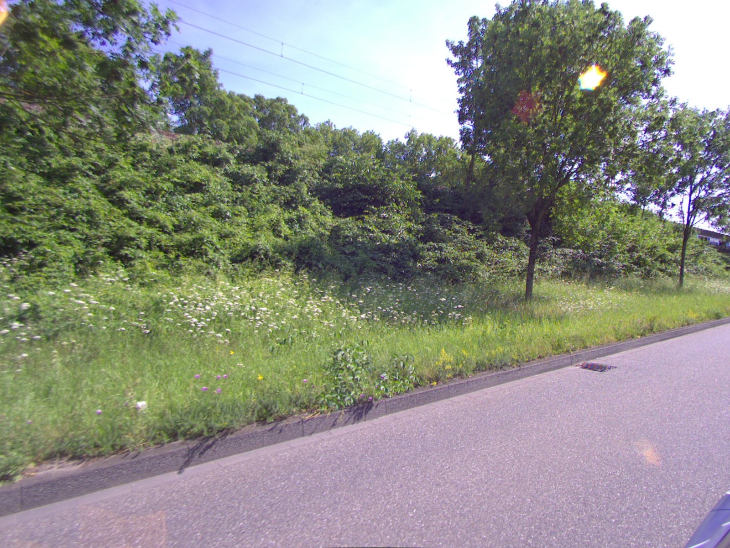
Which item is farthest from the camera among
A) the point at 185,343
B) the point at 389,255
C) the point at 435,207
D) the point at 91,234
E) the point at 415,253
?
the point at 435,207

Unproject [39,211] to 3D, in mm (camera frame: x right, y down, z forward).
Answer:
(-7359, -1359, 10441)

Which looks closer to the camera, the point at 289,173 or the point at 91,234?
the point at 91,234

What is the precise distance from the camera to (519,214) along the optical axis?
69.0ft

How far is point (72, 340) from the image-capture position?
6.26 m

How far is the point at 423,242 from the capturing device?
56.8 ft

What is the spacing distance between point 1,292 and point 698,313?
53.2 feet

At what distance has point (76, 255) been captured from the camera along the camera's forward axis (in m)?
9.05

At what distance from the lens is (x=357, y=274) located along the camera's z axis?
12063mm

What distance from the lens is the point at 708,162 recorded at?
2180cm

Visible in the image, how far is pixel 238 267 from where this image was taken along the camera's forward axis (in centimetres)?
1035

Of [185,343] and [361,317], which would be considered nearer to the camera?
[185,343]

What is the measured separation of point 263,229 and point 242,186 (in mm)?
3676

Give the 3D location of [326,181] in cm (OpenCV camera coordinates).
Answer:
(-139, -323, 1641)

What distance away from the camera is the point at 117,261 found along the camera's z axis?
10.0m

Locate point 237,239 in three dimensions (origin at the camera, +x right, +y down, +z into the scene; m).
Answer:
(-3.19, -0.84, 11.38)

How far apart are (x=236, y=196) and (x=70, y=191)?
4.00 metres

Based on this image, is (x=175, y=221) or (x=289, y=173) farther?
(x=289, y=173)

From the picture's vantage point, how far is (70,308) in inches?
273

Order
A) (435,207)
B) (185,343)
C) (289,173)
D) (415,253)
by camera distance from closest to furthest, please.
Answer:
(185,343) → (415,253) → (289,173) → (435,207)

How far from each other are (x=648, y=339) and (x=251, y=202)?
11.3m

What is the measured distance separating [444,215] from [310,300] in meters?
12.9

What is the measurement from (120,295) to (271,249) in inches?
150
